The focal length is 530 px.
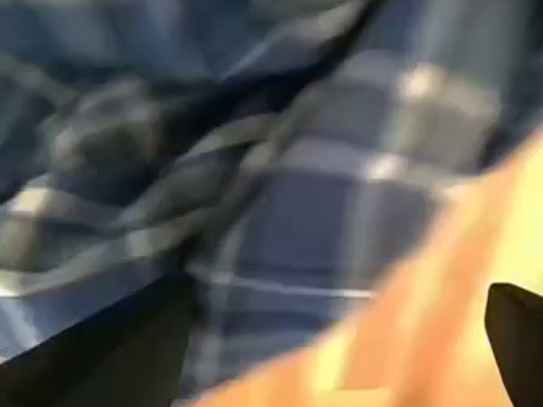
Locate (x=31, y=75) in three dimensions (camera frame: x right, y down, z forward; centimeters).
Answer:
(-5.9, -3.1, 13.3)

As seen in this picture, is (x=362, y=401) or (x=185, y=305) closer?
(x=185, y=305)

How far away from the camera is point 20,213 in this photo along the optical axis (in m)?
0.13

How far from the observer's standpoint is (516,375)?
0.307 ft

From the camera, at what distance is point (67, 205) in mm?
129

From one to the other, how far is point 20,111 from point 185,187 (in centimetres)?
4.9

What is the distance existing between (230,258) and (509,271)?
0.544 ft

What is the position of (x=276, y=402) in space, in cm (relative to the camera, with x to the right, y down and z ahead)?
(0.2, 9.2, 23.9)

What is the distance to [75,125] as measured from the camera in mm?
132

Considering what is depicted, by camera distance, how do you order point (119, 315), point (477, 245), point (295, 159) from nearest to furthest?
point (119, 315) → point (295, 159) → point (477, 245)

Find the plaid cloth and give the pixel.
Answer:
(258, 143)

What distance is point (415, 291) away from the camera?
0.23 metres

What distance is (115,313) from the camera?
0.286 feet

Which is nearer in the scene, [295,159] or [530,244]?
[295,159]

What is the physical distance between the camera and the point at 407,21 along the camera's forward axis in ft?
0.38

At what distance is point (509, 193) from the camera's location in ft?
0.70

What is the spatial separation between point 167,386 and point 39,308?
47mm
